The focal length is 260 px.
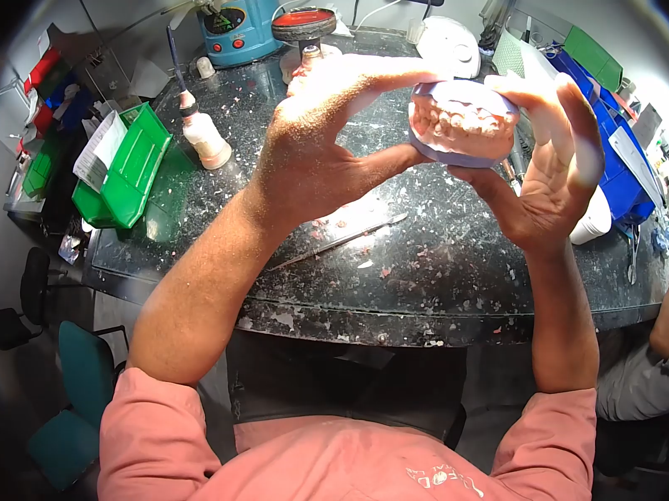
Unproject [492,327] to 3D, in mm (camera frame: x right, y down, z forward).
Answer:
(172, 84, 234)

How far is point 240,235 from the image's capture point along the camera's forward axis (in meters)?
0.18

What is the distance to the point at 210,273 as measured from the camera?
182mm

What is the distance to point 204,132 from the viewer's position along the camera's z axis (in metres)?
0.25

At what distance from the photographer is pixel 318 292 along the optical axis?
25.4 centimetres

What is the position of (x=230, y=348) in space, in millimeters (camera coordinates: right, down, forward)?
(-235, 218, 512)

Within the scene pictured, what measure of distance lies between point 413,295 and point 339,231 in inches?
3.99

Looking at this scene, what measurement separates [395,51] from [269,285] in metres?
0.47

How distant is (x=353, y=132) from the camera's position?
310 mm

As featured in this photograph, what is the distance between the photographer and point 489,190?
13.5cm

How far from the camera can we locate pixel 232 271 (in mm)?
185

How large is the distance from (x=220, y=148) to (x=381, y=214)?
8.49 inches

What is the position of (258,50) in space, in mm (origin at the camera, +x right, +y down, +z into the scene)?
(-145, -369, 353)

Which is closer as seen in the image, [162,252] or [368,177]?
[368,177]

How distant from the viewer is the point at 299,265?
0.26 m

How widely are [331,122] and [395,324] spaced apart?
197mm

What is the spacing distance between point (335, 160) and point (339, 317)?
159 mm

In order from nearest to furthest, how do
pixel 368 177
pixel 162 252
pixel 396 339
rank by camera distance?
pixel 368 177
pixel 396 339
pixel 162 252

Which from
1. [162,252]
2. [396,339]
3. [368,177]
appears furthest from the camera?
[162,252]

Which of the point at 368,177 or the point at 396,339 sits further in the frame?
the point at 396,339

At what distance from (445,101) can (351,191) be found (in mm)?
77

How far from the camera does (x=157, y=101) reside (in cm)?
37.0
